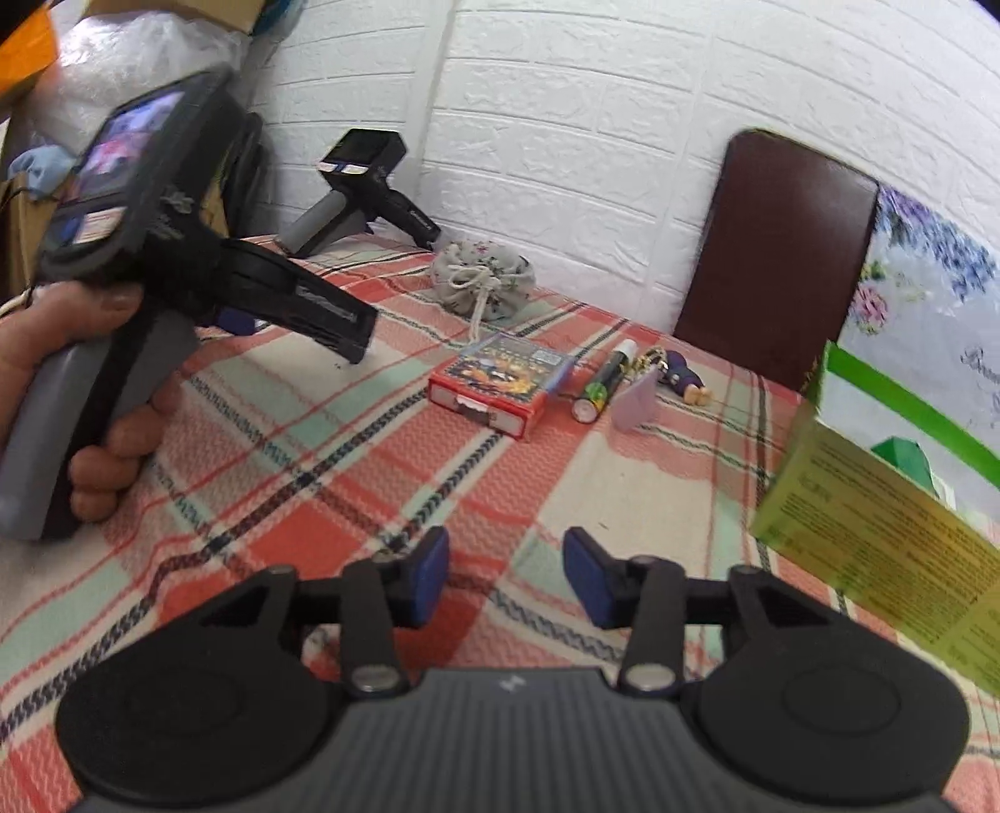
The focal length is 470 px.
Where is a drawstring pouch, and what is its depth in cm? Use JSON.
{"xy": [485, 282], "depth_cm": 32.2}
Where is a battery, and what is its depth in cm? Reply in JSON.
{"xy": [600, 388], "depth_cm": 26.6}
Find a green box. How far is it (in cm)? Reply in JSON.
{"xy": [875, 538], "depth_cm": 15.7}
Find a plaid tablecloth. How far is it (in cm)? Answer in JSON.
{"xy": [325, 451], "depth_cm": 19.3}
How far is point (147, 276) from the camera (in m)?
0.116
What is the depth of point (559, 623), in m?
0.143
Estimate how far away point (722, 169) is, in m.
0.377
